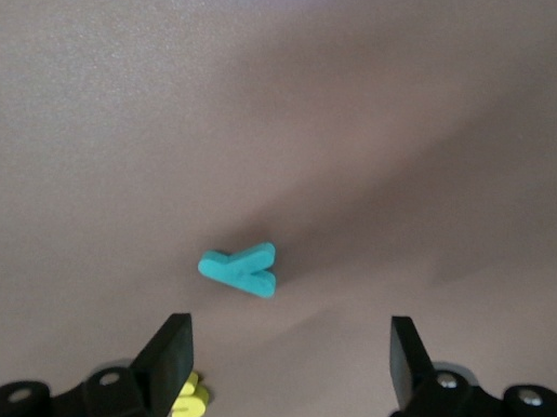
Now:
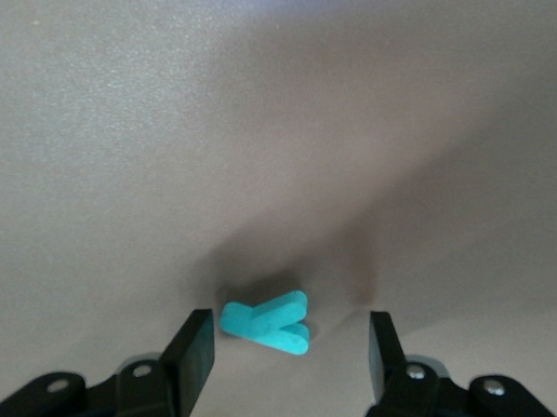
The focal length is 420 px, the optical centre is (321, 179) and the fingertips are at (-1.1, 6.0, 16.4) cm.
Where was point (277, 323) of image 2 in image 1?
[248, 269]
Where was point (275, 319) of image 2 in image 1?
[246, 265]
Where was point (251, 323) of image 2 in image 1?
[225, 268]
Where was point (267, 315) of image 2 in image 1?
[240, 262]
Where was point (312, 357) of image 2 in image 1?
[277, 300]
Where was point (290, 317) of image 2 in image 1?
[260, 264]
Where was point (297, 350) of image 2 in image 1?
[265, 293]
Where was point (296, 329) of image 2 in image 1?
[264, 275]
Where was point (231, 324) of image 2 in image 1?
[208, 269]
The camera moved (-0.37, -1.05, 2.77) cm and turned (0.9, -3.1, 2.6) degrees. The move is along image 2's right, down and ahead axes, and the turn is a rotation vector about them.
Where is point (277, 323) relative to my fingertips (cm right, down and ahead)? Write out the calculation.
Same point in image 1: (248, 269)
Lens distortion: small
With the camera's turn undone = (248, 269) rotated by (-0.9, 3.1, -2.6) degrees = (275, 278)
Disparity in y = 278 - 323 = -45 px
Pixels from centre = 278 - 179 = 99 px
Depth = (focal length * move down - pixels from centre * move ahead) / disparity = (420 * (-1.05) - 99 * 2.77) / (-45) = (-441 - 274.23) / (-45) = -715.23 / (-45) = 15.9 cm
Right of the camera = (x - centre x) * depth / focal length = (277 - 321) * 15.9 / 420 = -1.7 cm
Down from the camera = (y - centre y) * depth / focal length = (323 - 179) * 15.9 / 420 = 5.5 cm
Offset = (right, down, depth) - fingertips = (-1.7, 5.5, 15.9) - (-1.1, 6.0, 16.4) = (-0.6, -0.5, -0.5) cm
Between the fingers? yes
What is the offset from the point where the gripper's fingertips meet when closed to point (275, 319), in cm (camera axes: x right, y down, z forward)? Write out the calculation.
Same point in image 1: (246, 265)
Lens distortion: small
With the camera's turn undone = (246, 265) rotated by (-0.9, 3.1, -2.6) degrees = (273, 274)
Disparity in y = 274 - 319 = -45 px
Pixels from centre = 274 - 179 = 95 px
Depth = (focal length * move down - pixels from centre * move ahead) / disparity = (420 * (-1.05) - 95 * 2.77) / (-45) = (-441 - 263.15) / (-45) = -704.15 / (-45) = 15.6 cm
Right of the camera = (x - centre x) * depth / focal length = (275 - 321) * 15.6 / 420 = -1.7 cm
Down from the camera = (y - centre y) * depth / focal length = (319 - 179) * 15.6 / 420 = 5.2 cm
Offset = (right, down, depth) - fingertips = (-1.7, 5.2, 15.6) - (-1.1, 6.0, 16.4) = (-0.6, -0.8, -0.8) cm
Between the fingers? yes
